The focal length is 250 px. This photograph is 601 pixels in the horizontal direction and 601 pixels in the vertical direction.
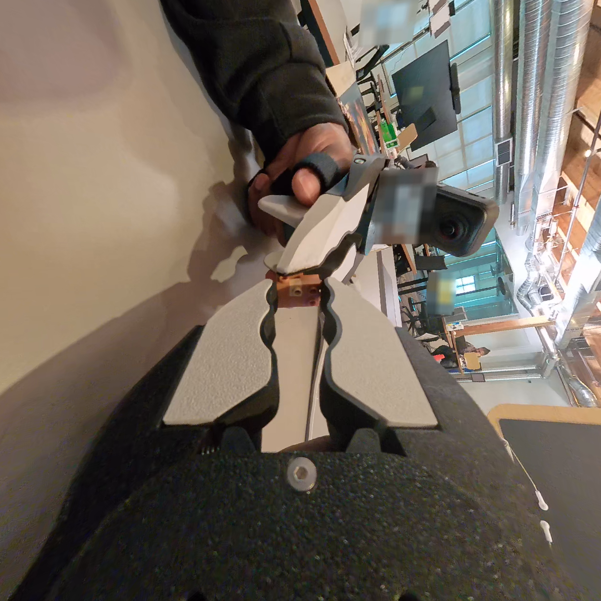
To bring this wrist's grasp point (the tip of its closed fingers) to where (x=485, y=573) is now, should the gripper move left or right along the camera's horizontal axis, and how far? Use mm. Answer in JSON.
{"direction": "right", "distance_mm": 29}

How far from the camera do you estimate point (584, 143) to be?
385.8 centimetres

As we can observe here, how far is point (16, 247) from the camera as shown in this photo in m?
0.103

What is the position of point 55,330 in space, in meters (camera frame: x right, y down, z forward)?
(-0.104, 0.013, 0.107)

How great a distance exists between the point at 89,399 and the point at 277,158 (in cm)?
22.1

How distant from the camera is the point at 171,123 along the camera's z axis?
184 mm

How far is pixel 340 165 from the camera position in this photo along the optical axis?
0.576 ft

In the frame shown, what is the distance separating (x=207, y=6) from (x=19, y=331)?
0.846ft

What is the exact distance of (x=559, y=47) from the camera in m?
3.146

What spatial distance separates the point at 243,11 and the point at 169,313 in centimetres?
23.9

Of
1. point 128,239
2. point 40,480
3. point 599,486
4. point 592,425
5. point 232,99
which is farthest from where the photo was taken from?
point 592,425

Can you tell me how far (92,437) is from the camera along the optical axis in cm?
11.0

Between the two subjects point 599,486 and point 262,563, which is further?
point 599,486

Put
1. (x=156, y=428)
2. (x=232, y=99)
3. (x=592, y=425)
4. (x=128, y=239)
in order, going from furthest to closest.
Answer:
(x=592, y=425)
(x=232, y=99)
(x=128, y=239)
(x=156, y=428)

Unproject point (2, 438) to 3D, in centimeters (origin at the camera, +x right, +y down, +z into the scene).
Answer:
(-10.5, 4.9, 8.9)

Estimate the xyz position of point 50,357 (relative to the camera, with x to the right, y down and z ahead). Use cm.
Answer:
(-10.3, 2.4, 10.4)

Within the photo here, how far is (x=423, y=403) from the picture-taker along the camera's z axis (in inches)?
2.68

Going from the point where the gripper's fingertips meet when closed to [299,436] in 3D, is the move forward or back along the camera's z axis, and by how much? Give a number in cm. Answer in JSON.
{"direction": "forward", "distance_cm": 8.4}

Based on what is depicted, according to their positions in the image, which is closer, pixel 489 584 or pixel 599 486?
pixel 489 584

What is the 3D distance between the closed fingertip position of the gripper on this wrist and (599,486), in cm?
60.9

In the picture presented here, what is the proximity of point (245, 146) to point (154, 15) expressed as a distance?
0.345 ft

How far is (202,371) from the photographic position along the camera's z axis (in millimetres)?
75

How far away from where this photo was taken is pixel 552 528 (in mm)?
381

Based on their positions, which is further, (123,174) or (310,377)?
(310,377)

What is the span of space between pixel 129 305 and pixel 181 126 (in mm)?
147

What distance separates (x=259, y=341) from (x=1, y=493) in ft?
0.336

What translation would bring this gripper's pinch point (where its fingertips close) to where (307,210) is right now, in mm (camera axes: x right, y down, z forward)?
(4, -46, 11)
